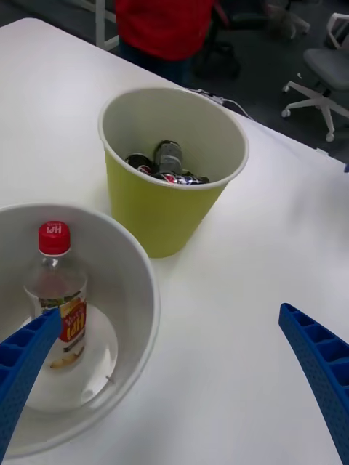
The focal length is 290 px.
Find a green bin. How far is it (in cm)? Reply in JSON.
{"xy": [160, 210], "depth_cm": 38.0}
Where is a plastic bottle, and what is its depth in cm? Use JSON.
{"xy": [57, 291], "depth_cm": 29.8}
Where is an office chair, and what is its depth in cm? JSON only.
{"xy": [324, 73], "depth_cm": 208.0}
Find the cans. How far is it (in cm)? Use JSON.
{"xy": [167, 165], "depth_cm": 45.6}
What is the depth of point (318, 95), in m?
2.43
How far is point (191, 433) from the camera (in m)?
0.40
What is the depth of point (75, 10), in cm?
277.0
